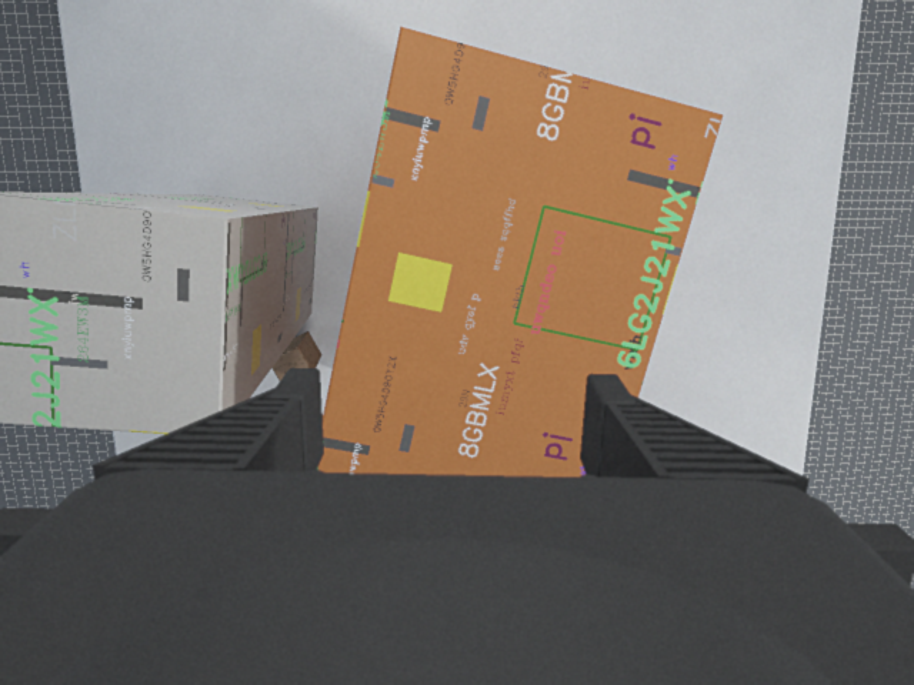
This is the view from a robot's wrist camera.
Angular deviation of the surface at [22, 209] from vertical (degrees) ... 90°
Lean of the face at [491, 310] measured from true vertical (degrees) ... 90°
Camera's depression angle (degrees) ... 76°
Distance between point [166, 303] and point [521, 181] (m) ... 0.121m
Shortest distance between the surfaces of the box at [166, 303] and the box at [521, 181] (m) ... 0.032m
